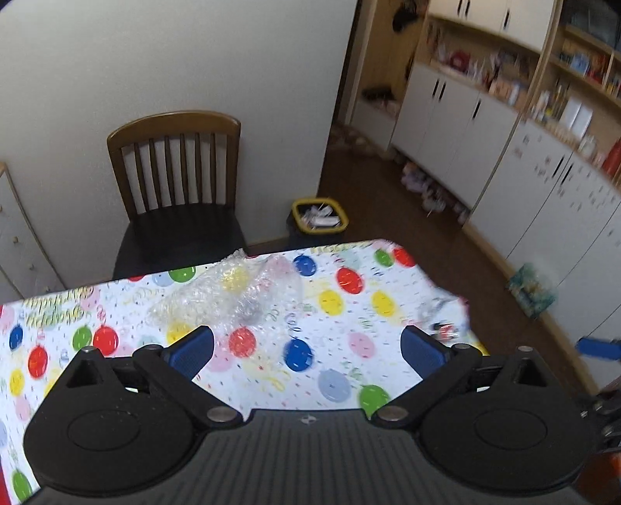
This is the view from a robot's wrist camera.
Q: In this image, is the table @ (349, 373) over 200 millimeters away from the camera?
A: Yes.
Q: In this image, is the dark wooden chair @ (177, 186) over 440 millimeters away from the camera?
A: Yes.
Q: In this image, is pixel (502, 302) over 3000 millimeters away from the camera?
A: No.
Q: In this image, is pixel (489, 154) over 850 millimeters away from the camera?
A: Yes.
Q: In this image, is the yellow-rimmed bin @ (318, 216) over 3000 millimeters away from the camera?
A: No.
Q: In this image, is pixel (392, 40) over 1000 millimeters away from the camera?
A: Yes.
